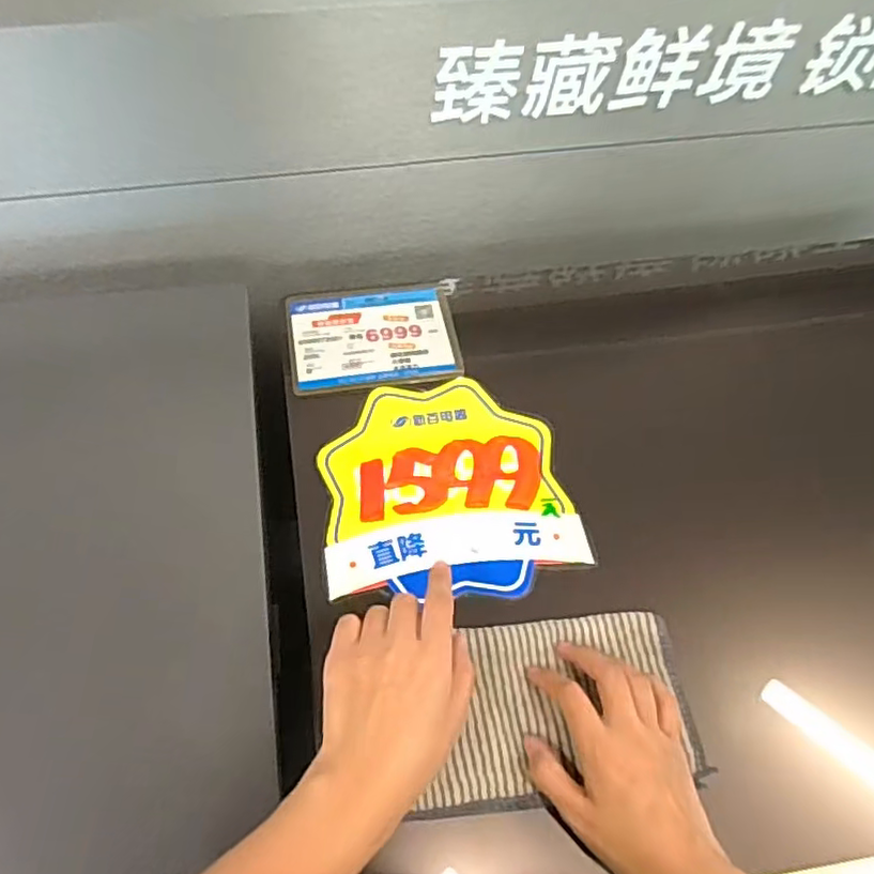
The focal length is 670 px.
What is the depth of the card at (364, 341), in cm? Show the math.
Opposite edges: (289, 348), (454, 328)
Physical size: about 15.5 cm
Size in the image = sqrt((454 - 289)^2 + (348 - 328)^2) = 166 px
Depth = focal length * physical size / size in the image = 670 * 15.5 / 166 = 62.6 cm
